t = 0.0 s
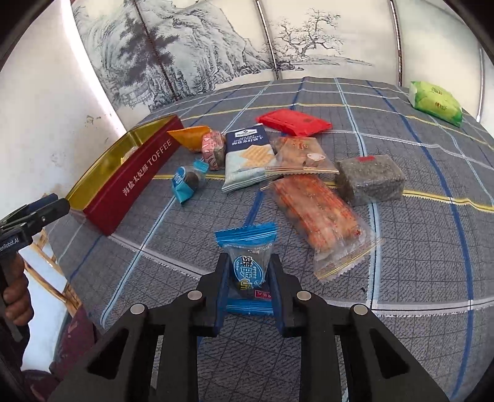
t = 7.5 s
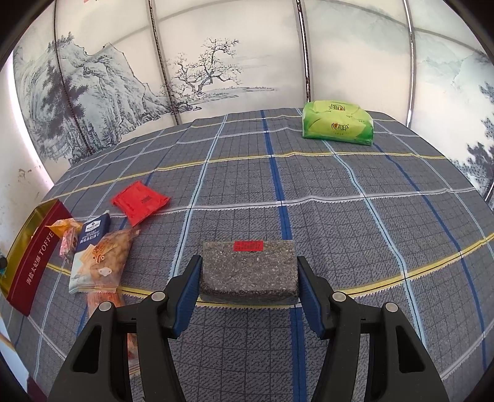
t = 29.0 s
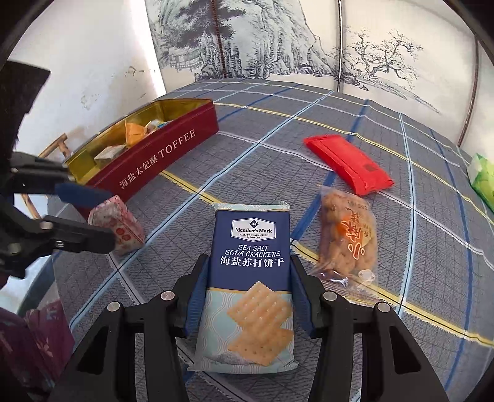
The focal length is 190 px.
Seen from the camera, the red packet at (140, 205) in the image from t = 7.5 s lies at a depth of 21.9 cm.
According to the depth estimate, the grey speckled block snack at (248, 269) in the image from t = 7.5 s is 10.4 cm from the camera.
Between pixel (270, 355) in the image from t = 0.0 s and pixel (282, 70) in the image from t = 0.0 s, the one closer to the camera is pixel (270, 355) in the image from t = 0.0 s.
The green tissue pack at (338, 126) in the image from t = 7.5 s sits 27.9 cm from the camera.
